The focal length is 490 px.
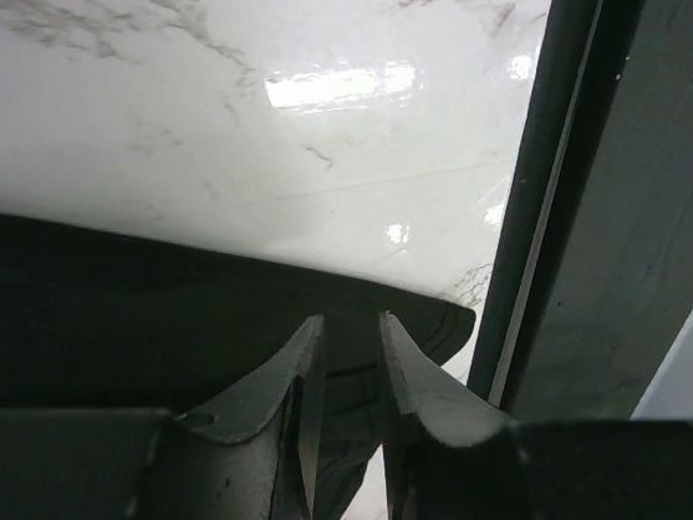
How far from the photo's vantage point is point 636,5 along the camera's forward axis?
165 millimetres

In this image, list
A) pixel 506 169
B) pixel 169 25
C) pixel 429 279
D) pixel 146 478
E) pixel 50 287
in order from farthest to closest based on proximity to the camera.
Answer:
pixel 429 279, pixel 506 169, pixel 50 287, pixel 169 25, pixel 146 478

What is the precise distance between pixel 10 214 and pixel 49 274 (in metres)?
0.020

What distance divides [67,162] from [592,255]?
220mm

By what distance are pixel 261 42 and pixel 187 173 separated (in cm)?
4.4

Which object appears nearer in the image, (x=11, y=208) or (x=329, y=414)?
(x=11, y=208)

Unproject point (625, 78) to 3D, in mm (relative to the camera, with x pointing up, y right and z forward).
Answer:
(68, 104, 180)

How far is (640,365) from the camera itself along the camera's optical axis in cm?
31.2

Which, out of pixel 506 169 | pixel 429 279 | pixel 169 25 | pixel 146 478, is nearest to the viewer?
pixel 146 478

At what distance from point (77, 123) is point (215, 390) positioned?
0.105 meters

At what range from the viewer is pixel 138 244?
15.3cm

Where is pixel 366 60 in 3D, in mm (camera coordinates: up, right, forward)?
(60, 6, 147)

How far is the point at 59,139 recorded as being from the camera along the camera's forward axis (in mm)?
132

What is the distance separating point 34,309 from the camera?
0.486 feet

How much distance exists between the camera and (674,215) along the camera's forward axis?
23.3 cm

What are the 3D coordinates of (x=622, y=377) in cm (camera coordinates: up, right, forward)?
(-7.7, 18.1, 31.3)

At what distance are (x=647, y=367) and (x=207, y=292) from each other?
0.296 metres

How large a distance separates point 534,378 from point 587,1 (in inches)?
7.86

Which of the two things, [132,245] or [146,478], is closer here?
[146,478]

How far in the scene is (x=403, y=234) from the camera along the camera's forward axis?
191 millimetres

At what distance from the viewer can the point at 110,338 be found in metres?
0.162

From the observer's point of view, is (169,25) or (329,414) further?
(329,414)

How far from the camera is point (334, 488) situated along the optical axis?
26.9cm
